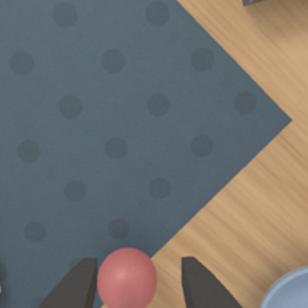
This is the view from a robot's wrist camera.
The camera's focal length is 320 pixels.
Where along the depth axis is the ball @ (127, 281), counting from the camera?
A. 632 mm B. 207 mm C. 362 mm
B
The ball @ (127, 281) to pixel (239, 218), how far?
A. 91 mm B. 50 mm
A
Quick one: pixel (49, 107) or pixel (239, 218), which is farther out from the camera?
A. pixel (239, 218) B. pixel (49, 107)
A
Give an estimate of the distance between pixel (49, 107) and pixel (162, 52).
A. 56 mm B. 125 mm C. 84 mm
C
